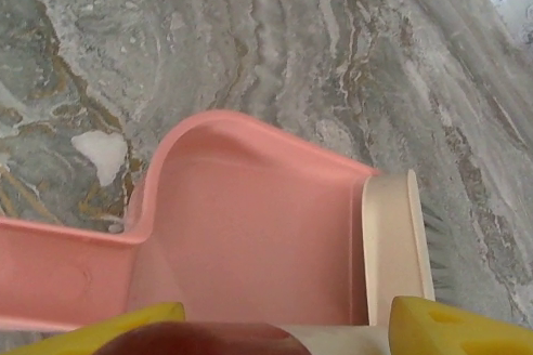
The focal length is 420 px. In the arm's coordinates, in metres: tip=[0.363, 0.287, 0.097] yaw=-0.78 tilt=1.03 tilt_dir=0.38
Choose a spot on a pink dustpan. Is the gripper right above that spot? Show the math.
Pink dustpan: at (250, 235)
Going straight down, the gripper lands at: (170, 339)
Offset right in the picture ≈ 0.029 m
Offset up in the picture ≈ 0.042 m
Picture right, in the arm's axes = (cos(yaw), sin(yaw)) = (cos(-0.78), sin(-0.78)) = (0.711, -0.703)
Picture up, in the arm's axes = (-sin(yaw), cos(yaw)) = (0.703, 0.711)
Move = offset right × picture right + offset up × picture up = 0.029 × (0.711, -0.703) + 0.042 × (0.703, 0.711) = (0.050, 0.009) m
New position = tip + move = (0.363, 0.287) + (0.050, 0.009) = (0.413, 0.296) m
Length of the move = √(0.050² + 0.009²) = 0.051 m
Lined up (within 0.02 m)? 0.051 ≥ 0.02, so no
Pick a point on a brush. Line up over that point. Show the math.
Brush: at (397, 235)
Going straight down, the gripper lands at: (170, 339)
Offset right in the picture ≈ 0.087 m
Offset up in the picture ≈ 0.043 m
Picture right, in the arm's axes = (cos(yaw), sin(yaw)) = (cos(-0.78), sin(-0.78)) = (0.711, -0.703)
Picture up, in the arm's axes = (-sin(yaw), cos(yaw)) = (0.703, 0.711)
Move = offset right × picture right + offset up × picture up = 0.087 × (0.711, -0.703) + 0.043 × (0.703, 0.711) = (0.092, -0.031) m
New position = tip + move = (0.363, 0.287) + (0.092, -0.031) = (0.455, 0.256) m
Length of the move = √(0.092² + (-0.031)²) = 0.097 m
Lined up before moving (within 0.02 m)? 0.097 ≥ 0.02, so no
